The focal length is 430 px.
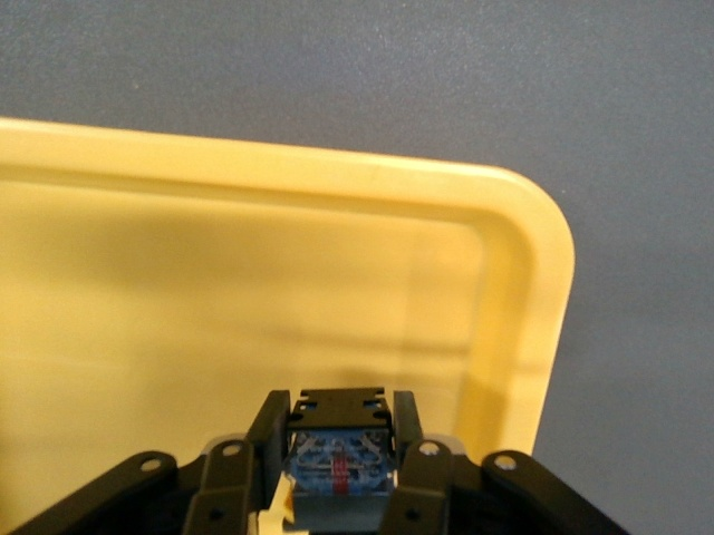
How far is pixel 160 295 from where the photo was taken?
0.180 metres

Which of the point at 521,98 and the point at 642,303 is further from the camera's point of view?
the point at 642,303

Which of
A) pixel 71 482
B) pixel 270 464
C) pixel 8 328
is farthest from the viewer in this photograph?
pixel 71 482

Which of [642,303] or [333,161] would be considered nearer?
[333,161]

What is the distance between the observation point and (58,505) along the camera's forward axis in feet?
0.311

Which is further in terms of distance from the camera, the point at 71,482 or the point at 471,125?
the point at 71,482

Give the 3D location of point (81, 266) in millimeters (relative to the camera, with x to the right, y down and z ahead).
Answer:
(-114, -1, 176)

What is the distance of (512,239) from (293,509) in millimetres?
118

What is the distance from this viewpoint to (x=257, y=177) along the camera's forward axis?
0.484ft

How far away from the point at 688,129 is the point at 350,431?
0.567 feet

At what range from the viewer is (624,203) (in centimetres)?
17.5

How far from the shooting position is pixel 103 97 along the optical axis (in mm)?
161

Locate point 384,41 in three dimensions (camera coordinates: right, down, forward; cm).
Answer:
(0.9, -8.4, 15.8)

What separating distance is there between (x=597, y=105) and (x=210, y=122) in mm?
149

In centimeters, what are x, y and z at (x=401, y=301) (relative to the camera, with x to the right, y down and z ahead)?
(1.7, 1.4, 18.2)

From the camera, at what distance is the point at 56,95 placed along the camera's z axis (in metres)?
0.161

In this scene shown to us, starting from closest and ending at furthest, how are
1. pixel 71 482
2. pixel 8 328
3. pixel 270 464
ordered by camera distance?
pixel 270 464 < pixel 8 328 < pixel 71 482

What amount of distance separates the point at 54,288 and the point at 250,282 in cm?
8.2

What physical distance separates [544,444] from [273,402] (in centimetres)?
13.5

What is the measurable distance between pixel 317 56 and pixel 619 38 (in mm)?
113

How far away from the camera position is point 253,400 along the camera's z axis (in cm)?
19.3

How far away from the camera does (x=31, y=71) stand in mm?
158

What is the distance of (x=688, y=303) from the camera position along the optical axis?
0.614 feet
